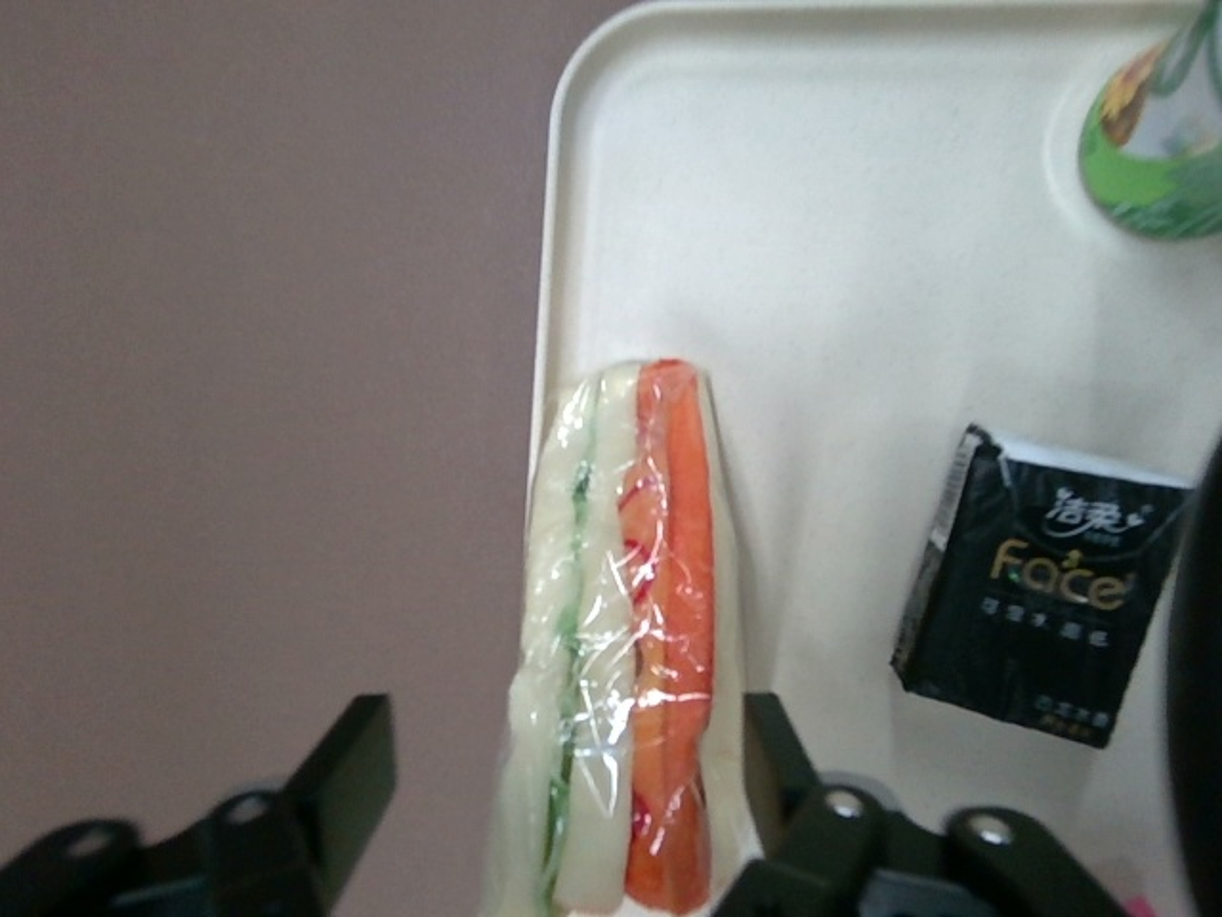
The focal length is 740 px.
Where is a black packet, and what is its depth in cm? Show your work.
Position in the image: (1051, 549)
Edges: (997, 717), (1080, 453)
Apparent size = sqrt((1080 - 997)**2 + (717 - 453)**2) = 277 px
True size ~ 7.1 cm
Depth = focal length * true size / apparent size = 740 * 7.1 / 277 = 19.0 cm
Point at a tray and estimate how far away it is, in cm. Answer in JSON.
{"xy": [816, 201], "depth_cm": 21.3}
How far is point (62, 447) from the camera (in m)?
0.272
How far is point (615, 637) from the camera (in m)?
0.178
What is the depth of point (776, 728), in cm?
12.6
